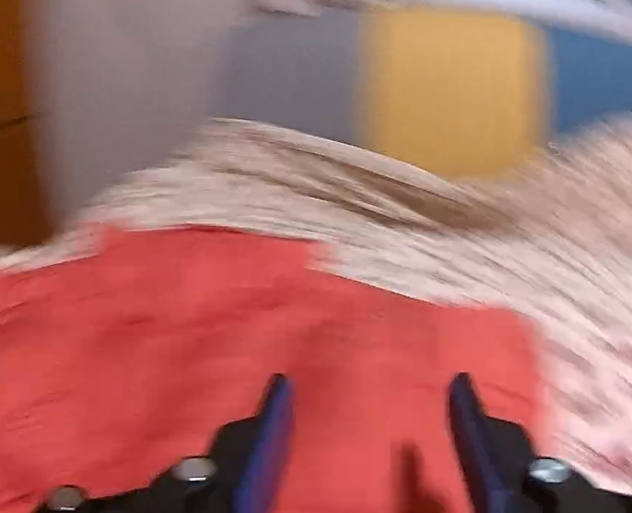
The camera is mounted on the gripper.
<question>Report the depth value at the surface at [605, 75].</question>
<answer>Around 816 mm.</answer>
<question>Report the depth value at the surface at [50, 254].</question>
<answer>Around 487 mm.</answer>
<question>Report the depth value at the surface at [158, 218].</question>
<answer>Around 676 mm.</answer>
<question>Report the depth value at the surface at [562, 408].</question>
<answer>Around 245 mm.</answer>
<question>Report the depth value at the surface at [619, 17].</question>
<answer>Around 976 mm.</answer>
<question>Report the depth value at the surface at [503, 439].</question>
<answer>Around 89 mm.</answer>
